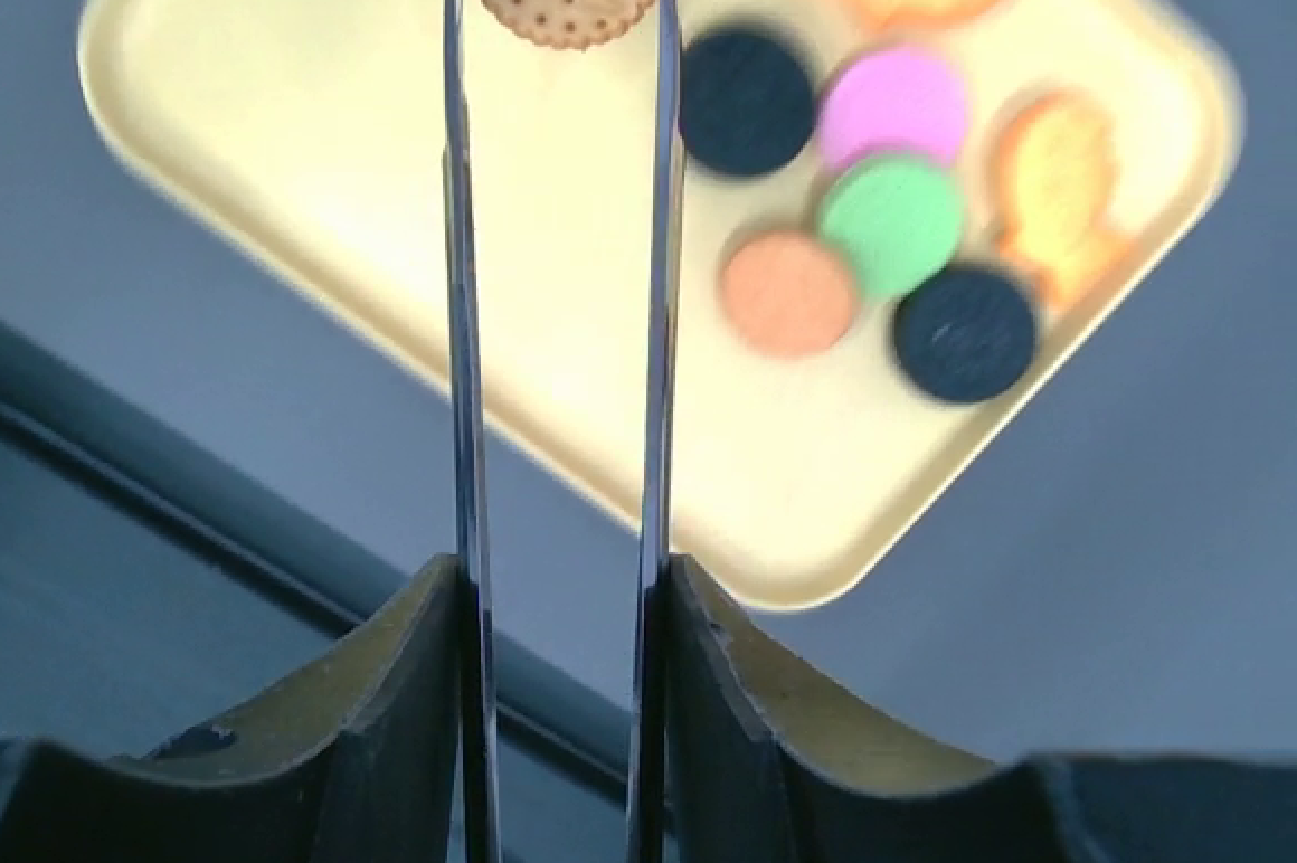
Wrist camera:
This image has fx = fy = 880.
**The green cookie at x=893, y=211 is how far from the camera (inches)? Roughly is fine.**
10 in

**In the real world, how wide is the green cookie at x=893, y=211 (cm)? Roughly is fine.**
4 cm

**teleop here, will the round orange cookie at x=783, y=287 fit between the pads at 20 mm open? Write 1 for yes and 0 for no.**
0

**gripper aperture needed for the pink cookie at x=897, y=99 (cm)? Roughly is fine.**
3 cm

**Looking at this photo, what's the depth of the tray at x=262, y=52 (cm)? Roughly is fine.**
27 cm

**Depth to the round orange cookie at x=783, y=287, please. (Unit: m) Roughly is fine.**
0.28 m

